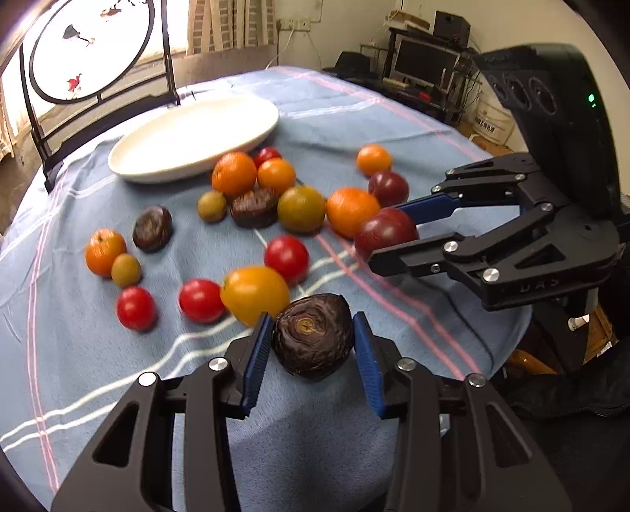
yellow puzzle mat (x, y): Not in the image
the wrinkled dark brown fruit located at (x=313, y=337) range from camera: 0.110 m
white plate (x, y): (x=197, y=138)
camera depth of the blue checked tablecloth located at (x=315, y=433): 0.099 m
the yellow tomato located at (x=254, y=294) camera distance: 0.127 m
